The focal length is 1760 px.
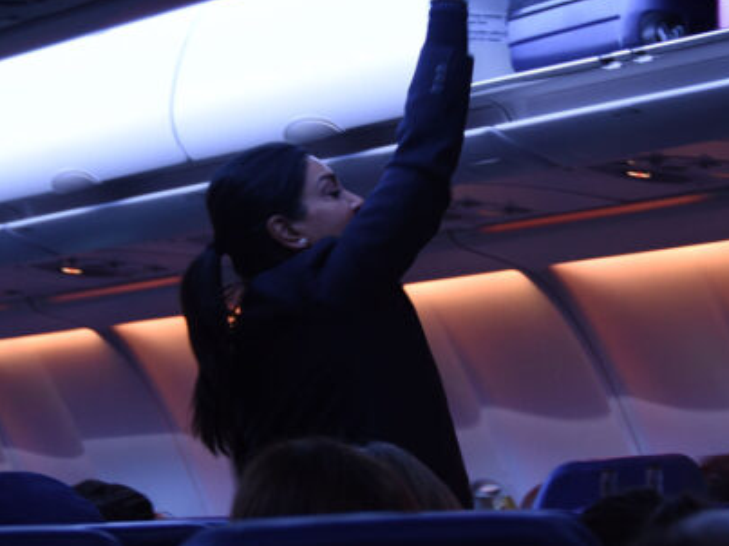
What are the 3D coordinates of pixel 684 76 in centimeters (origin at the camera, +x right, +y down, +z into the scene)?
(133, -81, 728)

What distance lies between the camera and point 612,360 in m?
11.7

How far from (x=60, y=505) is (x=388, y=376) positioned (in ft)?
3.88

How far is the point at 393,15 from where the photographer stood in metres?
8.27

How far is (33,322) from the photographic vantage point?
1566cm

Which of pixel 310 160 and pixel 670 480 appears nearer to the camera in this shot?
pixel 310 160

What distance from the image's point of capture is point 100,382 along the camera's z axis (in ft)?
53.8

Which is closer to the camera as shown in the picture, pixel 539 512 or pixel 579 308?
pixel 539 512

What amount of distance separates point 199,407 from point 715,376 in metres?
8.10

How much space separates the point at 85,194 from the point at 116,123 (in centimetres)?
98

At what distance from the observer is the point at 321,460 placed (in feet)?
7.66

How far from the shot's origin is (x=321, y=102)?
8.67m

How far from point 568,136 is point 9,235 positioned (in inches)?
198

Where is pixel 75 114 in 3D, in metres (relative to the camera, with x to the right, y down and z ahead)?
(-1.72, -0.94, 10.50)

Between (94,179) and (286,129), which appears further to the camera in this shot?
(94,179)

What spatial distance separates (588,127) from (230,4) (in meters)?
2.58

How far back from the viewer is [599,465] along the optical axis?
5.43 m

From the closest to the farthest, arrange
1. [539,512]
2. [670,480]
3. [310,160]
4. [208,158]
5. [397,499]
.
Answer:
1. [539,512]
2. [397,499]
3. [310,160]
4. [670,480]
5. [208,158]

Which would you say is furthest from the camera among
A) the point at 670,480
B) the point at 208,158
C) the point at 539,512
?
the point at 208,158

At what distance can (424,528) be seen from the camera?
175 cm

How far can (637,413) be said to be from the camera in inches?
453

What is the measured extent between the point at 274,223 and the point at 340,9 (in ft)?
18.1

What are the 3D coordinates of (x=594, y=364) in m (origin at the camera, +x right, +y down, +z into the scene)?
(1.54, 0.61, 11.81)
